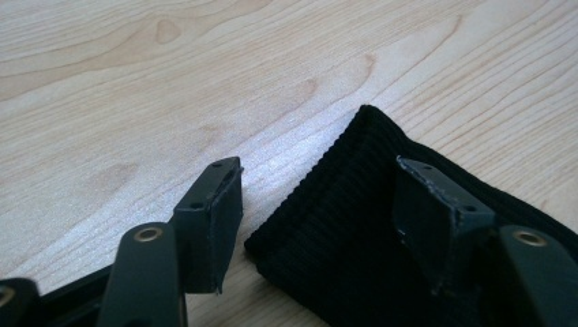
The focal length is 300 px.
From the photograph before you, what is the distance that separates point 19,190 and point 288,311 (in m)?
0.102

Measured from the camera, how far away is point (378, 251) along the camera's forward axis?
9.0 cm

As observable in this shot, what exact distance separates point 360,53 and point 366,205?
0.279 feet

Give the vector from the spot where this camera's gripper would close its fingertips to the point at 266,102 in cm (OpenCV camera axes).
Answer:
(-1.9, -3.4, 1.4)

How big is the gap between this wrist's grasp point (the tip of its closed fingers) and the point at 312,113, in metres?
0.032

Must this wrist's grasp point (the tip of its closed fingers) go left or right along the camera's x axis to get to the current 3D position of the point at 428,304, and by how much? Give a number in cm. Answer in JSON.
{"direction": "right", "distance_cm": 3.1}

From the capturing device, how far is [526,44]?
158mm

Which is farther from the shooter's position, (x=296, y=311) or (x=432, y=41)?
(x=432, y=41)

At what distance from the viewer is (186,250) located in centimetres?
6.5

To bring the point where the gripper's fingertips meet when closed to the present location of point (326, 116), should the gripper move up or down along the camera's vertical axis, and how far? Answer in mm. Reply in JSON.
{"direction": "up", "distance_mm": 28}

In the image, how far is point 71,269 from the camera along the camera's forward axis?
95mm

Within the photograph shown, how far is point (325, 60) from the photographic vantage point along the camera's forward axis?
0.140 metres

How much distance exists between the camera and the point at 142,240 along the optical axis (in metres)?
0.062

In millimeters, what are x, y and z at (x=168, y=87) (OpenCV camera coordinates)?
(-52, -33, 126)

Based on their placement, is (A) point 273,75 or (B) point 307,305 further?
(A) point 273,75

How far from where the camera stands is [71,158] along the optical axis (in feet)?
0.360

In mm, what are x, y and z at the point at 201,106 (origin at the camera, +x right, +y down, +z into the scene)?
(-37, -24, 124)

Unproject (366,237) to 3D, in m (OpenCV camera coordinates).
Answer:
(0.024, 0.023, 0.091)

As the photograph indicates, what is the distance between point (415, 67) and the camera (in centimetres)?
14.4

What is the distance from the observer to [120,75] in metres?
0.126

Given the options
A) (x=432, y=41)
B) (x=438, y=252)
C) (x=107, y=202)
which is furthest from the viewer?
(x=432, y=41)

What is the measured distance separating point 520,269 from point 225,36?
0.139m

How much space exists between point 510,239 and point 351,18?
0.131 m

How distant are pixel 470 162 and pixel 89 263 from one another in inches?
5.88

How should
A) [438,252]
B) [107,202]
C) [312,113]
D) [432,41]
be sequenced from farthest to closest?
[432,41], [312,113], [107,202], [438,252]

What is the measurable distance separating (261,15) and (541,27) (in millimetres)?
156
